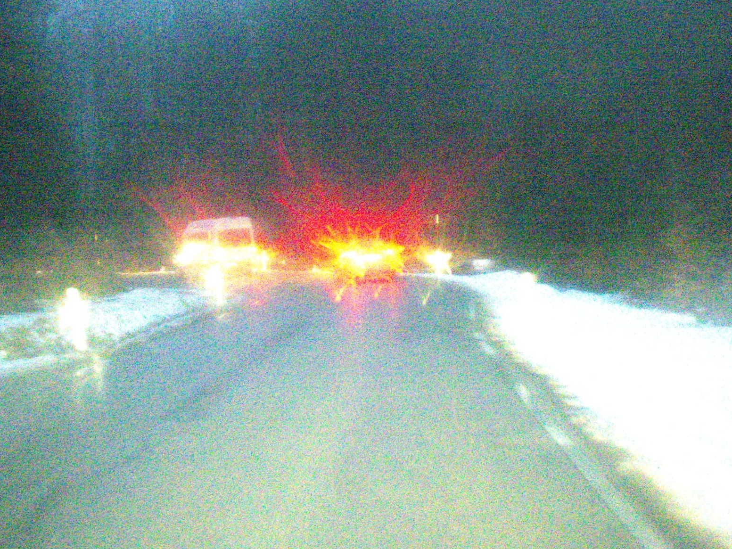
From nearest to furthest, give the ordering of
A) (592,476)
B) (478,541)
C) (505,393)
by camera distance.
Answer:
1. (478,541)
2. (592,476)
3. (505,393)

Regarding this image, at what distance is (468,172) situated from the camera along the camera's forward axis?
64.7 metres

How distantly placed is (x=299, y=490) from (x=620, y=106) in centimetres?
2420

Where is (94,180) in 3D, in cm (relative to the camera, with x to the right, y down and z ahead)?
(-866, -299, 5157)

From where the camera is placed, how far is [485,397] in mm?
15423

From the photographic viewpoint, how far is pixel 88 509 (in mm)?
9238

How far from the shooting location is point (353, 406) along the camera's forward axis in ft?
48.0

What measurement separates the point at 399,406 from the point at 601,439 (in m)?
2.59

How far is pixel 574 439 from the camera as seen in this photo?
12322 mm

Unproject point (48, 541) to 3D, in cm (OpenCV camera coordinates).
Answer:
(-160, 133, 814)

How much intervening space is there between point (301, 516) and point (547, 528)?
1334 mm

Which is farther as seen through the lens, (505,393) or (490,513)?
(505,393)

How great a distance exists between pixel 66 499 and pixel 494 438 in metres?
3.75

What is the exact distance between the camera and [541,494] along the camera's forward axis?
9.69 m

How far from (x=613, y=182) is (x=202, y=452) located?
159 ft

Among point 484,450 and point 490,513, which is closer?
point 490,513

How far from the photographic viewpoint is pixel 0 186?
41479mm

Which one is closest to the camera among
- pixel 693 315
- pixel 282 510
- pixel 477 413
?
pixel 282 510

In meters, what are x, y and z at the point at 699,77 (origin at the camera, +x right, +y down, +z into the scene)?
(8.27, -4.86, 40.01)

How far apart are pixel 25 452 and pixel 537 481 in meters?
4.17

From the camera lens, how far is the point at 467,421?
43.6 feet

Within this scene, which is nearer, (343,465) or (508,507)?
(508,507)

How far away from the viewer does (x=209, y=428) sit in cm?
1328
